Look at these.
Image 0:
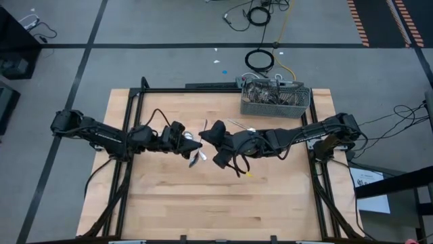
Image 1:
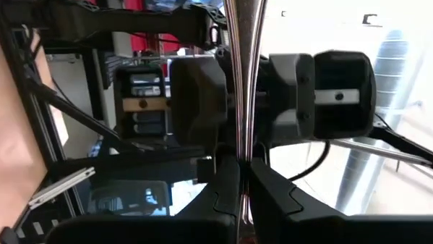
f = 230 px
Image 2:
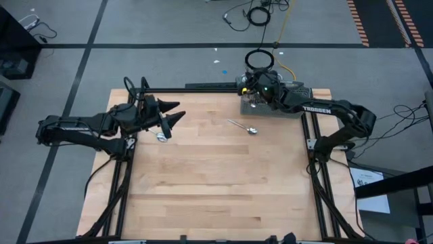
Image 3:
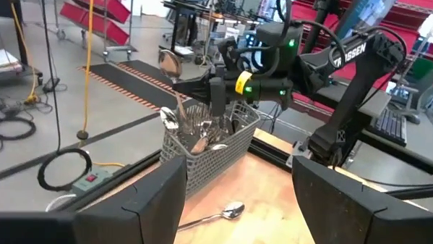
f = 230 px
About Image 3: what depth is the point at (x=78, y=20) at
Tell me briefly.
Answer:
The point at (x=78, y=20) sits about 367.5 centimetres away.
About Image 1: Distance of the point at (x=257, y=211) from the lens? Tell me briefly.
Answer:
Maybe 8.2 centimetres.
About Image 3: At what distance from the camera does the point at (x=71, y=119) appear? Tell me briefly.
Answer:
The point at (x=71, y=119) sits about 215.3 centimetres away.
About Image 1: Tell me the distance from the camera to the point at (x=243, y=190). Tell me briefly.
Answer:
Estimated at 10.0 centimetres.
